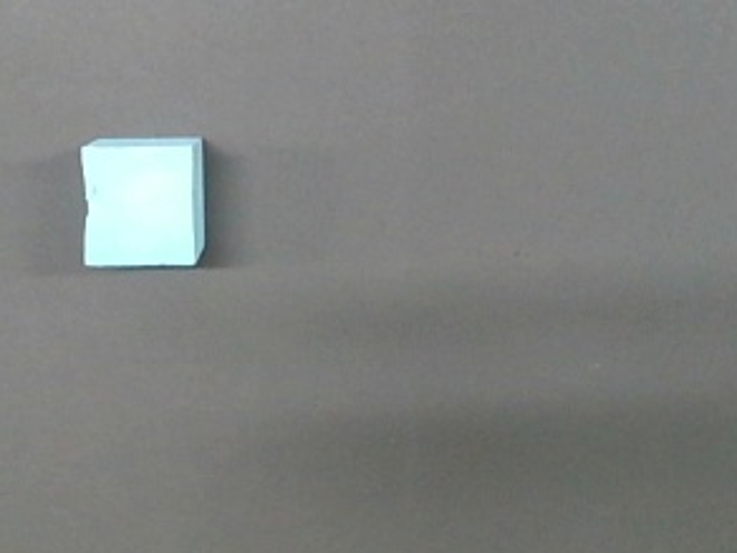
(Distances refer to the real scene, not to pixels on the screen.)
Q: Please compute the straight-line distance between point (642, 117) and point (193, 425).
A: 12.3 inches
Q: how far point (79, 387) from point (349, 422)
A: 6.4 inches
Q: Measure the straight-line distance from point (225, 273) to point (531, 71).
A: 8.1 inches
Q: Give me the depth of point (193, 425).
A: 22.8 inches
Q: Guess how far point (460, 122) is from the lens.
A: 21.9 inches
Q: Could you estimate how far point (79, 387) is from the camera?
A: 22.3 inches
